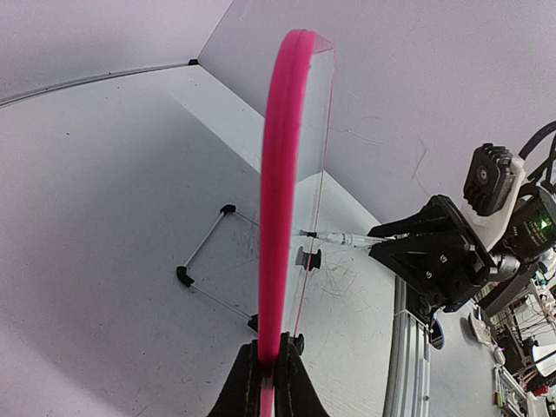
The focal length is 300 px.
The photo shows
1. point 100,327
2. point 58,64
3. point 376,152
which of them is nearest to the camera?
point 100,327

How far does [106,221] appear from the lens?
30.4 centimetres

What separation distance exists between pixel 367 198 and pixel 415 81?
0.328 m

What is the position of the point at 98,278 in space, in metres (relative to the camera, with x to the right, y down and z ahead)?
(-0.174, 0.076, 0.258)

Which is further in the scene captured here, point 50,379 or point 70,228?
point 70,228

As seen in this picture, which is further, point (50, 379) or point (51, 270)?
point (51, 270)

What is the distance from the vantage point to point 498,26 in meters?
0.450

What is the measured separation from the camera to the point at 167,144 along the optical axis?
45.3 centimetres

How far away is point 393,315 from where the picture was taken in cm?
51.1

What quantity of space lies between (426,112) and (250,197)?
1.527 ft

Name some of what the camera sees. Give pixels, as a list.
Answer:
- black wire stand (209, 261)

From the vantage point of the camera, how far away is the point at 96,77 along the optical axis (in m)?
0.475

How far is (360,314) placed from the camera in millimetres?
458

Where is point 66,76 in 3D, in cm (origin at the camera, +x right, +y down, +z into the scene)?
(-36.0, -22.2, 40.3)

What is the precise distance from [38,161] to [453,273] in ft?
1.530

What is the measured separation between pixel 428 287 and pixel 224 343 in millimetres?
218

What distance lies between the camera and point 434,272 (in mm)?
226

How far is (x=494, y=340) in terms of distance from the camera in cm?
74.5
